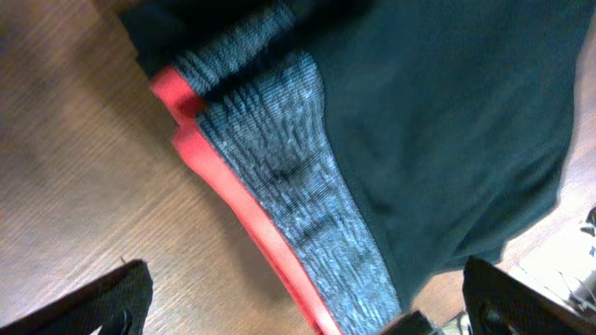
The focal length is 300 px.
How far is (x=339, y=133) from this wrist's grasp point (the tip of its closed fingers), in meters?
0.070

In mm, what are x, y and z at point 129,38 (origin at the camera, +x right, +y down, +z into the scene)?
(-60, -46, 108)

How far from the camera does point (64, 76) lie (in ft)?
0.353

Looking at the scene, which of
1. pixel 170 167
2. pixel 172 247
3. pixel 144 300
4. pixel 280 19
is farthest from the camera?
pixel 172 247

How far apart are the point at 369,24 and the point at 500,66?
3.75 inches

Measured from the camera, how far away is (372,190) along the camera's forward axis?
0.557ft

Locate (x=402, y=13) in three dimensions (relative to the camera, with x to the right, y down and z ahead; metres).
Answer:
(0.048, -0.068, 0.134)

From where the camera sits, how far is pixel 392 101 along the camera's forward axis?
6.06 inches

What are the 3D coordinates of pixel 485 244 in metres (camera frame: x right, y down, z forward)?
(0.153, 0.063, 0.241)

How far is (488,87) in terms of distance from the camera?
0.566 feet

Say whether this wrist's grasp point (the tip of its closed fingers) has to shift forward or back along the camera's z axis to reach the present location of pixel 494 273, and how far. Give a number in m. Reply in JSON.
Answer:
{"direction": "back", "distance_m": 0.017}

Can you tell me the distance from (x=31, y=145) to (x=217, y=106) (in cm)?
7.7

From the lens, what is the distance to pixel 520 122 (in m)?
0.196

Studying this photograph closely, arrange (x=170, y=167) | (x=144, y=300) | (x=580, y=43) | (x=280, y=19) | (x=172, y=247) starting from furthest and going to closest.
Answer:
1. (x=580, y=43)
2. (x=172, y=247)
3. (x=170, y=167)
4. (x=280, y=19)
5. (x=144, y=300)

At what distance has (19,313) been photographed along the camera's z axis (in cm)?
14.5

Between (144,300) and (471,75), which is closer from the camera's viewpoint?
(144,300)

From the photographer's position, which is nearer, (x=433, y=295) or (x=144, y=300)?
(x=144, y=300)

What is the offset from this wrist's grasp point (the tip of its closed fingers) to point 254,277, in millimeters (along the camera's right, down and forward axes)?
(-25, 34, 92)

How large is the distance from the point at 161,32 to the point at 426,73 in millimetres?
126

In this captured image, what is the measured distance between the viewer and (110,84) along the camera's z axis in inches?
4.46

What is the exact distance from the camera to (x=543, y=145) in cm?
21.5

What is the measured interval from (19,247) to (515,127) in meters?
0.280

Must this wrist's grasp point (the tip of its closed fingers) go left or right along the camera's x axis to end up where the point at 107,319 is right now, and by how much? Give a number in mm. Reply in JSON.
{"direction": "left", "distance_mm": 44}

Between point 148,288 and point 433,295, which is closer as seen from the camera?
point 148,288

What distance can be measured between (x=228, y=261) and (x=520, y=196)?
0.224m

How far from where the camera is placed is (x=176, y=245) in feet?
0.513
